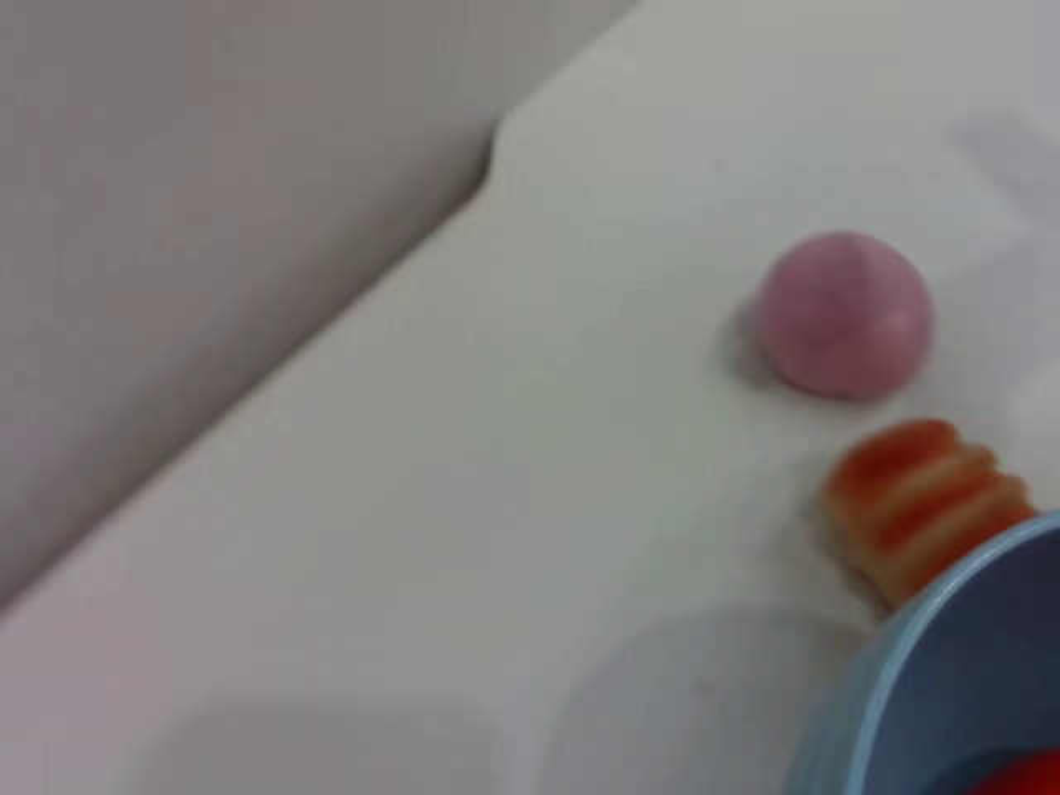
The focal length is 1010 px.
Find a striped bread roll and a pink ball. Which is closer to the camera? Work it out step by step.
Striped bread roll: pixel (915, 497), depth: about 32.5 cm
Pink ball: pixel (845, 322), depth: about 37.1 cm
Comparison: 32.5 < 37.1
Closer to the camera: striped bread roll
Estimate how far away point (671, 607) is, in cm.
34.4
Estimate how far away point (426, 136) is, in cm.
42.6
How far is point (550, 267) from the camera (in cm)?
44.2
